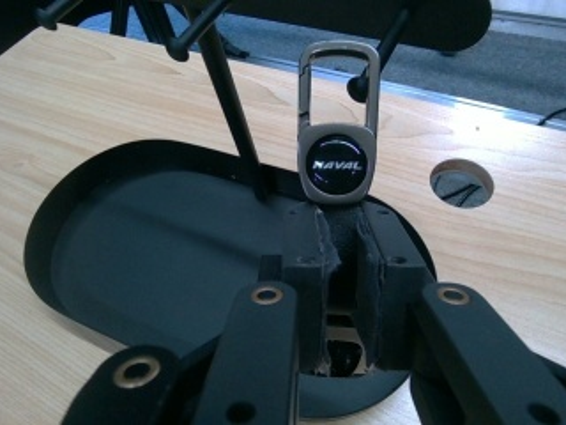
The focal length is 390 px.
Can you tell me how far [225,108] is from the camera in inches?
8.96

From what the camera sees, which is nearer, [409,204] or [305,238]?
[305,238]

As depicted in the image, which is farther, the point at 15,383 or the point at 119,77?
the point at 119,77

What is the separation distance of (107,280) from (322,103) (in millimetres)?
245

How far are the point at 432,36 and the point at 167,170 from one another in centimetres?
26.7

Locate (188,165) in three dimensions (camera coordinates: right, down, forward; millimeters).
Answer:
(-82, -41, 339)

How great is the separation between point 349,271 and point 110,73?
44.1 centimetres

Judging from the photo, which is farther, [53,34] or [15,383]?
[53,34]

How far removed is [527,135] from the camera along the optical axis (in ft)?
1.05

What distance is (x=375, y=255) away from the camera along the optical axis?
0.08 metres

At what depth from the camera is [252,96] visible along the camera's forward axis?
15.35 inches

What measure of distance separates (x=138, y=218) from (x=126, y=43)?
26.4cm

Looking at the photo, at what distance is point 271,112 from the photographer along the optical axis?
37.4 cm

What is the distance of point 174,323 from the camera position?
0.884 ft

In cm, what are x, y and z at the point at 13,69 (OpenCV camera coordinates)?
(-31.5, -16.7, 46.4)

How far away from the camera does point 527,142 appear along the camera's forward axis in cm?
31.6

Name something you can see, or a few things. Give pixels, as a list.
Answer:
- hanger stand (108, 248)
- round-tipped black peg (358, 85)

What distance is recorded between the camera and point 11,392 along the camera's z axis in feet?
0.85
